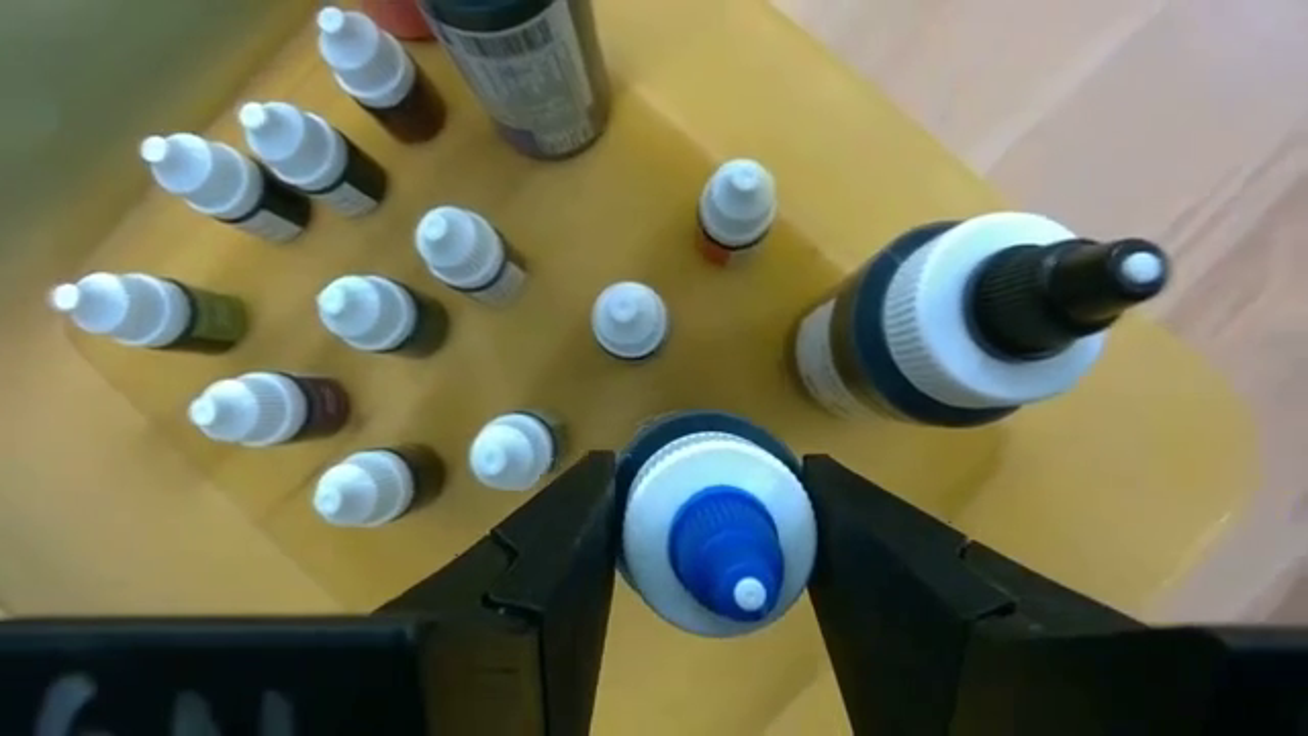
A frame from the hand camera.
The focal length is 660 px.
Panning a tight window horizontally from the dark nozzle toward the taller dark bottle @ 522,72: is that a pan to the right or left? left
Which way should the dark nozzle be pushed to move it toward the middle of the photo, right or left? left
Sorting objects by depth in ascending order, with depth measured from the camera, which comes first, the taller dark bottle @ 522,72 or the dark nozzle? the dark nozzle
